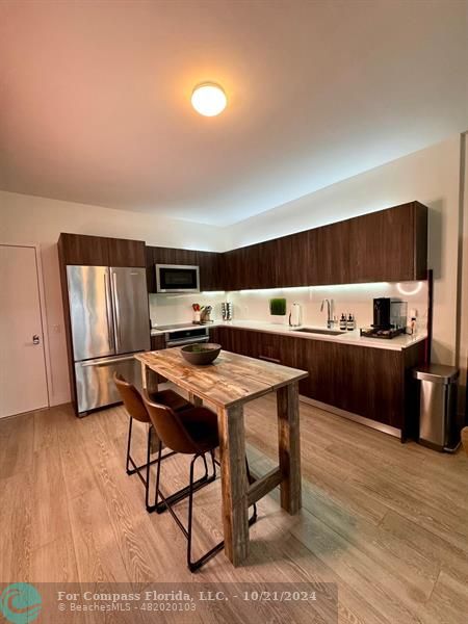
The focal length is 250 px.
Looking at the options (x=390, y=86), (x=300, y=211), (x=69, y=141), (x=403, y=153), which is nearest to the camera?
(x=390, y=86)

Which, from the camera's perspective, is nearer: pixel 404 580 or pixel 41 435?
pixel 404 580

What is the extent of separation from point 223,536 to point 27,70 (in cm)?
306

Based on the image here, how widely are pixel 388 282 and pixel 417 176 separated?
114 centimetres

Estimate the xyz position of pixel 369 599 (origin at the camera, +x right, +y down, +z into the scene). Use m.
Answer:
(0.64, 1.35, 1.20)

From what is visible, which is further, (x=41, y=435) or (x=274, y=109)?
(x=41, y=435)

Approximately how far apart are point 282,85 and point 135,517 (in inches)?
121

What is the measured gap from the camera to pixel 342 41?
4.70 ft

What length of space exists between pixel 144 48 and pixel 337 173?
2431 mm

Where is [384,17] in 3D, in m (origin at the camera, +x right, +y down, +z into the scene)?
(0.77, -1.52, 1.31)

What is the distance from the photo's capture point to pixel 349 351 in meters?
2.72

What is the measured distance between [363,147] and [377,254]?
1.06 m

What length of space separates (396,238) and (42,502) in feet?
12.2

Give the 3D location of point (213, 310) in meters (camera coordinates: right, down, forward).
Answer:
(-0.41, -0.03, 5.21)

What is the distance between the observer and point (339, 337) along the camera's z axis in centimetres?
283

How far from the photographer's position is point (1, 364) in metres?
3.20

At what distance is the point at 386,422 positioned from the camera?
249cm

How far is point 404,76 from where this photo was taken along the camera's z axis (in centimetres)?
169

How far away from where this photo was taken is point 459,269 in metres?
2.49

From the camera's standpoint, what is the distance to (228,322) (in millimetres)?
4773

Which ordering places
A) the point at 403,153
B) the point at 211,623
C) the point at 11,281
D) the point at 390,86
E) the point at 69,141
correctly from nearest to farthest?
the point at 211,623 < the point at 390,86 < the point at 69,141 < the point at 403,153 < the point at 11,281

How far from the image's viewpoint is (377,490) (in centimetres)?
185
